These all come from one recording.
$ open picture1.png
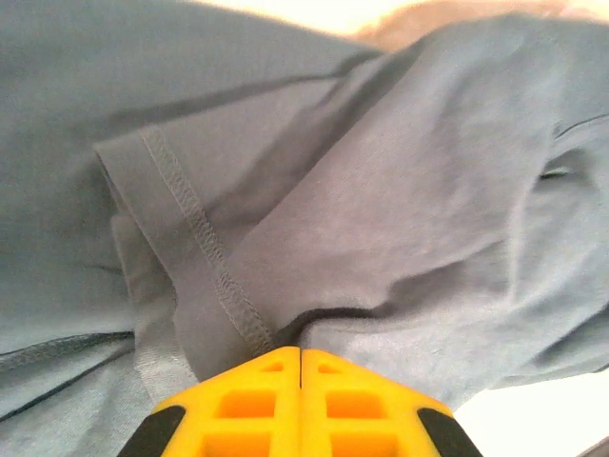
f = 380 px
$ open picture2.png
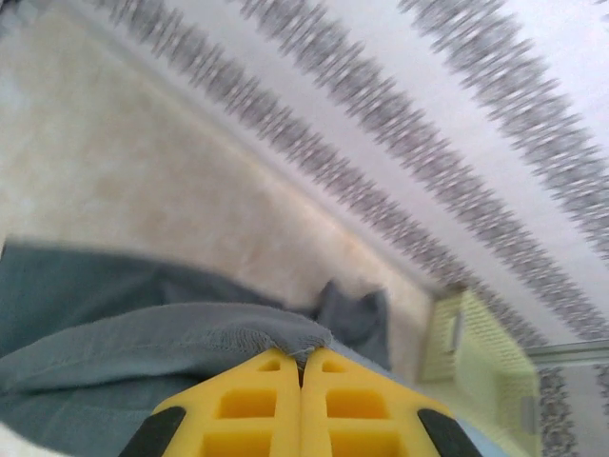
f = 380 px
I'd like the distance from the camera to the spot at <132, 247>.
It's roughly 42.9 centimetres from the lens.
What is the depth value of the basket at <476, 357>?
82.8 centimetres or so.
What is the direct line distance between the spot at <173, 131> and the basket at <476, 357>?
It comes to 77.3 centimetres.
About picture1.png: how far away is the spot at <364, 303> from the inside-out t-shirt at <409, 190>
About 4.2 centimetres.
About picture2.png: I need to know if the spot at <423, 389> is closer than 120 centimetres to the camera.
Yes.
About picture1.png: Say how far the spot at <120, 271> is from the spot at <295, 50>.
Around 11.8 centimetres.
